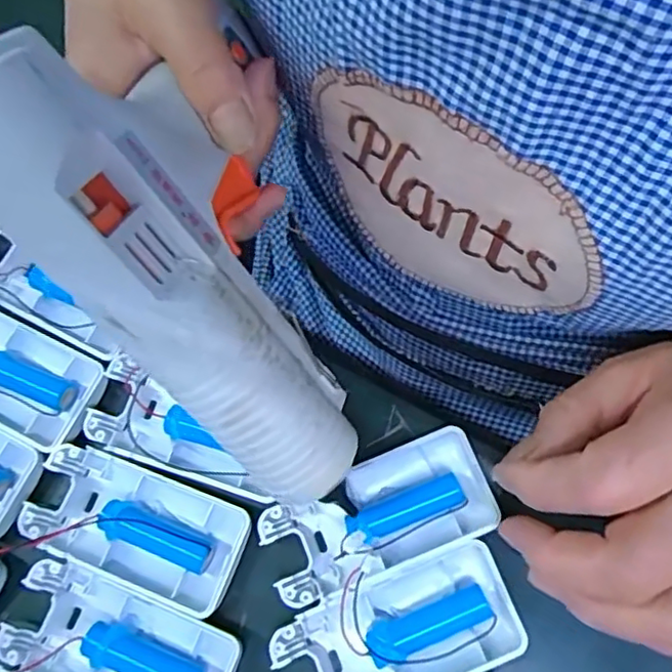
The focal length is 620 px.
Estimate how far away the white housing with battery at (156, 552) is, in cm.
26.3
